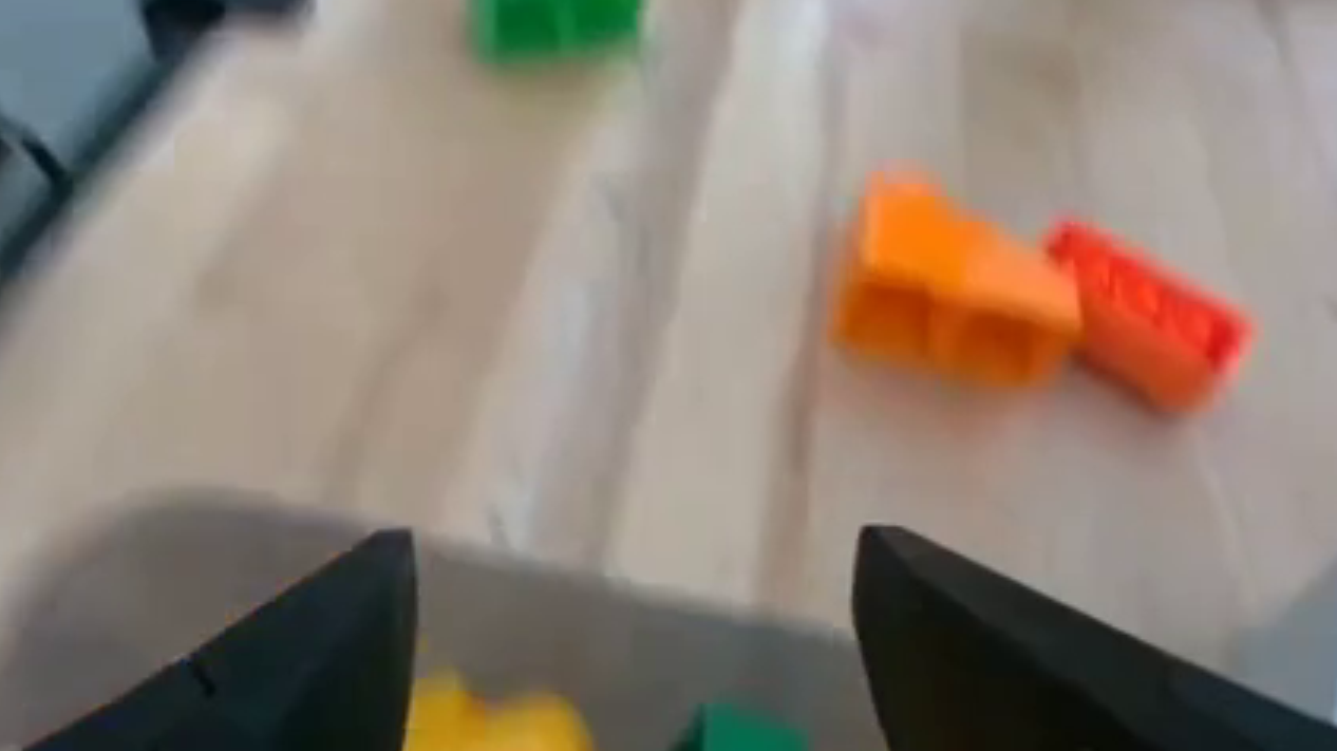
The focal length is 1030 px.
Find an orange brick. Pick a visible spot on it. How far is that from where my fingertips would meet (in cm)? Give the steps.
Where the fingertips would meet: pixel (634, 566), depth ≈ 10.9 cm
Orange brick: pixel (1167, 334), depth ≈ 29.9 cm
Ahead = object depth − fingertip depth = 29.9 − 10.9 = 19.0 cm
Right of the fingertips ≈ 17.5 cm
Down from the fingertips ≈ -3.5 cm
Straight-line distance = √(ahead² + right² + down²) = √(19.0² + 17.5² + (-3.5)²) = 26.1 cm
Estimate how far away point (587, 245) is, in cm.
33.1
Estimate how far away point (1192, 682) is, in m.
0.069
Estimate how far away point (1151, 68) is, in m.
0.431
